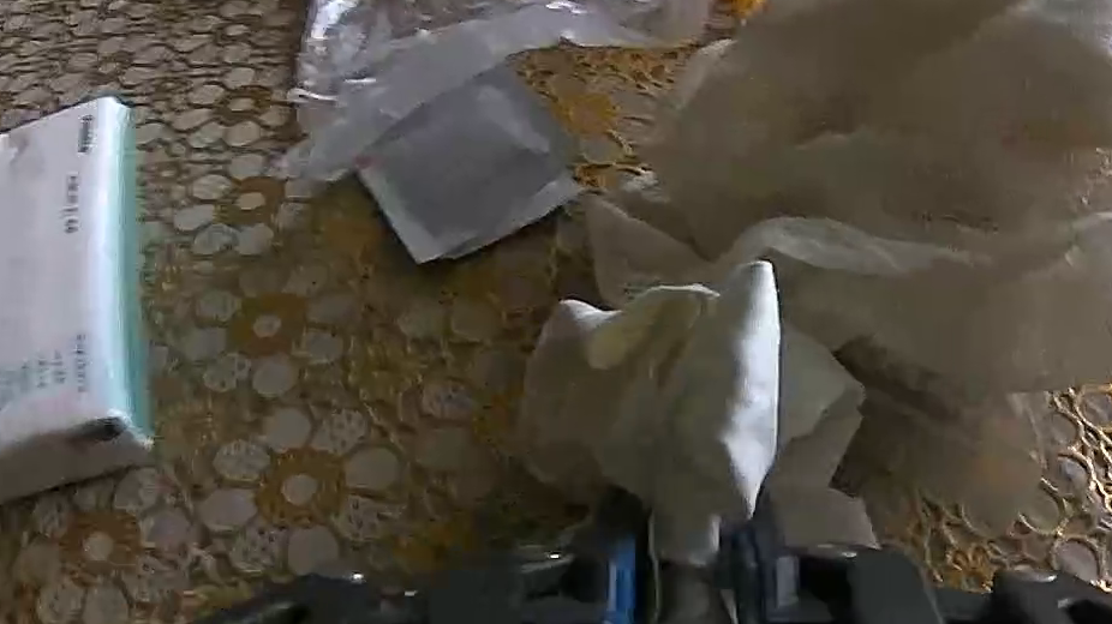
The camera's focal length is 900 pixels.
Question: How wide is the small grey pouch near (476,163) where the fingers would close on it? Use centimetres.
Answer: Roughly 5.0 cm

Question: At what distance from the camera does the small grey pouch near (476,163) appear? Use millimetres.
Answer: Roughly 222 mm

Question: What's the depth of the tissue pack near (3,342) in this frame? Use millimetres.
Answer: Roughly 157 mm

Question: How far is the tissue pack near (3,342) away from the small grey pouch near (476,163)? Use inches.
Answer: Roughly 5.0 in

